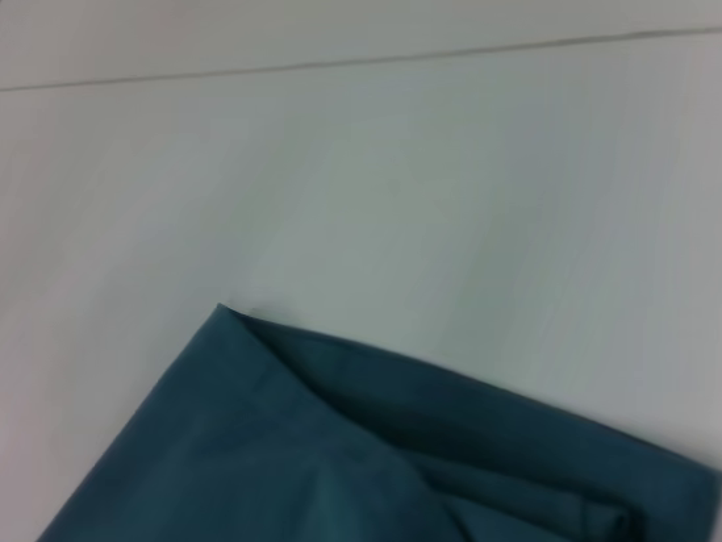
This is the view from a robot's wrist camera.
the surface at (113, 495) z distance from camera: 33.8cm
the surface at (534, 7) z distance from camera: 37.0cm
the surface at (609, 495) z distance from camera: 24.2cm
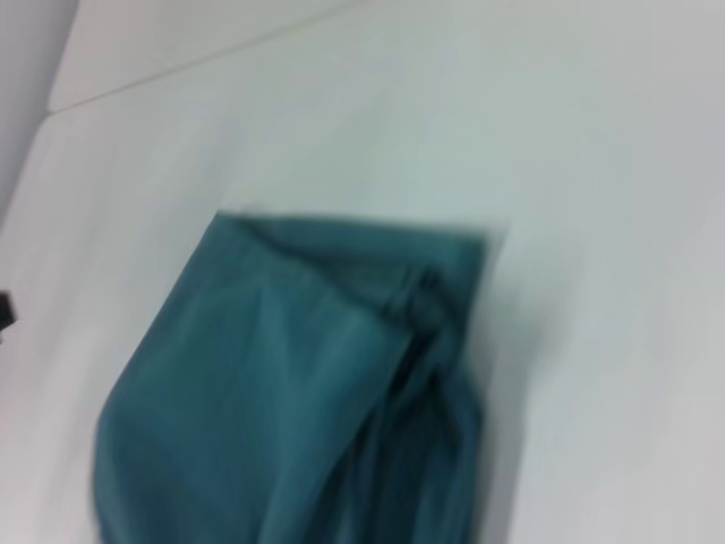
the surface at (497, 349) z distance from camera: 33.0cm
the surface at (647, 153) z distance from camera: 31.1cm
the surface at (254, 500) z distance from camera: 35.2cm
